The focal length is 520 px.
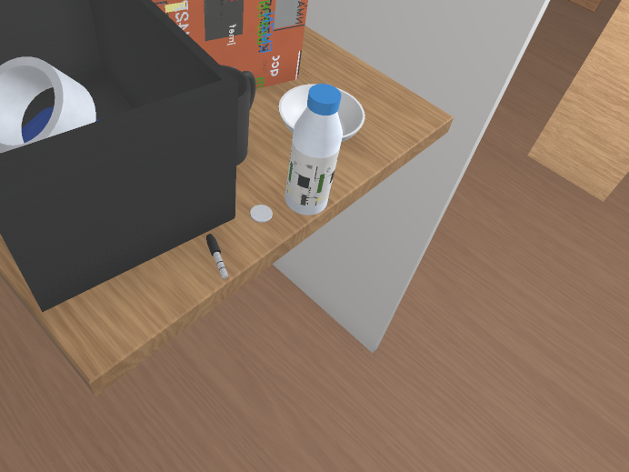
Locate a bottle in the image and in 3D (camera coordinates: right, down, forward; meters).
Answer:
[314,151], at (0.000, -0.081, 0.489)

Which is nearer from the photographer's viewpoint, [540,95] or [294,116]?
[294,116]

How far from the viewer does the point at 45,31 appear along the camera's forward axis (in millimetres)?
575

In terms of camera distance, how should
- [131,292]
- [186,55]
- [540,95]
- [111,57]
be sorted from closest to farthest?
[186,55]
[131,292]
[111,57]
[540,95]

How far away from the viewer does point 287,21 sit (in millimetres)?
633

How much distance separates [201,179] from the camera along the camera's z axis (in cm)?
46.6

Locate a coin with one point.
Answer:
[261,213]

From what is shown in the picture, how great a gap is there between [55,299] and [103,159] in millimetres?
150

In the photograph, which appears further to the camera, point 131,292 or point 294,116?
point 294,116

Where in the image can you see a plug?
(216, 255)

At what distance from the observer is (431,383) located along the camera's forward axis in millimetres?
1416

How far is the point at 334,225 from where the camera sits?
1.253m

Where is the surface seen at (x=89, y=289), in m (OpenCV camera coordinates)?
(-0.206, 0.049, 0.469)

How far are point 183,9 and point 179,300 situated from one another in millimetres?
314

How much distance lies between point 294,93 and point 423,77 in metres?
0.300

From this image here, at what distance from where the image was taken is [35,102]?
0.610m

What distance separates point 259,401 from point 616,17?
5.179 feet

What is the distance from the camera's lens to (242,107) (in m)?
0.534

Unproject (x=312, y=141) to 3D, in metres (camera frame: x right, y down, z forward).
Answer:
(-0.002, -0.089, 0.482)

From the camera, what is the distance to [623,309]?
1662 millimetres
